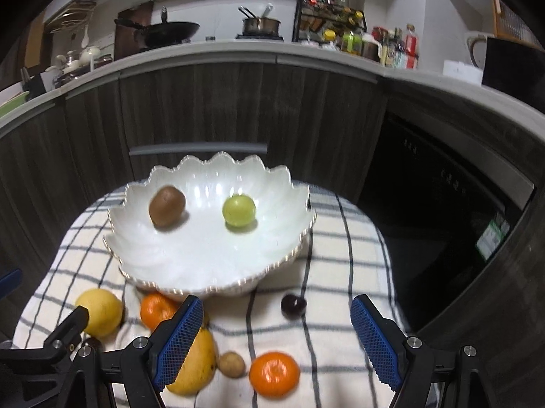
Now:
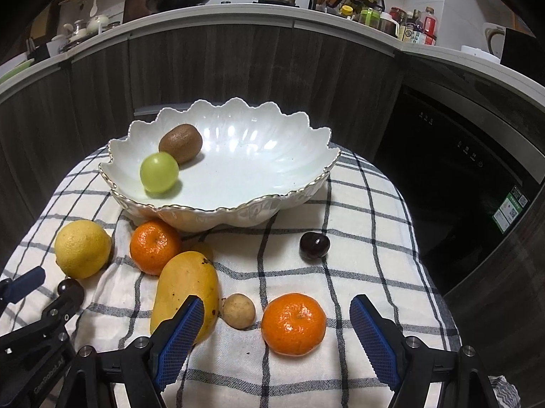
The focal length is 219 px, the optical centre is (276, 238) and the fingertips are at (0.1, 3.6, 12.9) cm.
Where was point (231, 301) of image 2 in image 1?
[225, 358]
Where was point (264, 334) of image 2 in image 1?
[251, 381]
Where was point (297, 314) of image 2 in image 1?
[275, 368]
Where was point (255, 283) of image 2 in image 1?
[244, 340]
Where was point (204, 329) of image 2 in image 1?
[206, 379]
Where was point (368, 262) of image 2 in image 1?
[343, 313]
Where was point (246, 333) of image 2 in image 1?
[238, 381]
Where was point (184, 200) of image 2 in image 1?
[180, 267]
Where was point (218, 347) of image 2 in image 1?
[217, 391]
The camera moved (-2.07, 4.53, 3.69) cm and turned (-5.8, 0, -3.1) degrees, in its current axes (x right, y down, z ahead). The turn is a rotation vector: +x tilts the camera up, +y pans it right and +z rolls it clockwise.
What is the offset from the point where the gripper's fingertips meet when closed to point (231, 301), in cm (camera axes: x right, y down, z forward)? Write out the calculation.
Same point in image 1: (225, 358)
Lens distortion: too large to triangulate
Depth ≈ 15.1 cm
Right of the camera ≈ -3.3 cm
Down from the camera ≈ 4.6 cm
From the fingertips = (right, down, depth) - fingertips = (-3.3, 4.6, 15.1) - (0.1, 3.6, 12.9) = (-3.4, 1.0, 2.2) cm
Between the fingers? no
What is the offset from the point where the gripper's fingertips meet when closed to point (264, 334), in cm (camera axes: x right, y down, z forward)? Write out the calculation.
Same point in image 1: (251, 381)
Lens distortion: too large to triangulate
Depth ≈ 13.9 cm
Right of the camera ≈ -0.8 cm
Down from the camera ≈ 6.6 cm
From the fingertips = (right, down, depth) - fingertips = (-0.8, 6.6, 13.9) - (0.1, 3.6, 12.9) = (-0.9, 3.0, 1.0) cm
Between the fingers? no
